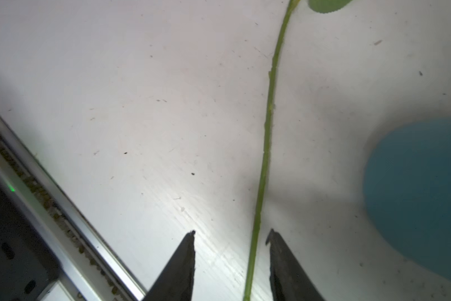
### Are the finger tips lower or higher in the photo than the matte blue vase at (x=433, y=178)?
lower

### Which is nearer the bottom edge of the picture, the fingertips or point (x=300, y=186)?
the fingertips

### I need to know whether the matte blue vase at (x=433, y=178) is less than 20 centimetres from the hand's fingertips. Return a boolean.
true

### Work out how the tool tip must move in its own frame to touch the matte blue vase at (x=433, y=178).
10.5 centimetres right, 2.5 centimetres up and 1.4 centimetres forward

